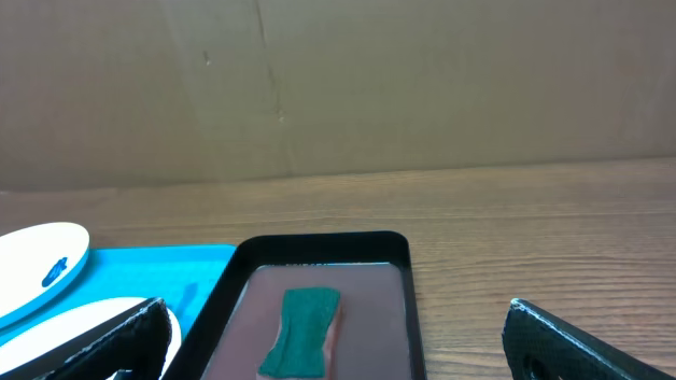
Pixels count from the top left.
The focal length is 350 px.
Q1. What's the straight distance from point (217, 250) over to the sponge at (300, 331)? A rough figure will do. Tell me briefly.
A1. Close to 20 cm.

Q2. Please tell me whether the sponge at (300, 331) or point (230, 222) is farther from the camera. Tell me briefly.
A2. Point (230, 222) is deeper.

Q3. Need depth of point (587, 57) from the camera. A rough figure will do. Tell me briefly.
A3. 50 cm from the camera.

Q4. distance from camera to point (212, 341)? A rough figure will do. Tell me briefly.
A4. Somewhere near 31 cm.

